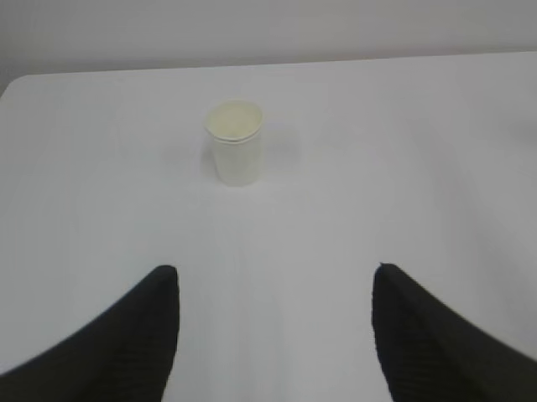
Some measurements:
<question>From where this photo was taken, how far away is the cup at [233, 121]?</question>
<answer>Estimated at 0.512 m.</answer>
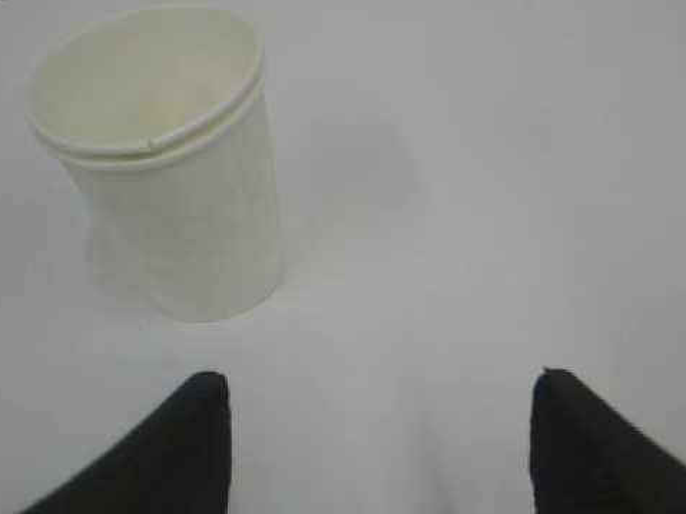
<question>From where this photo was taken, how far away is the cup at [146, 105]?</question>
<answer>Estimated at 0.246 m.</answer>
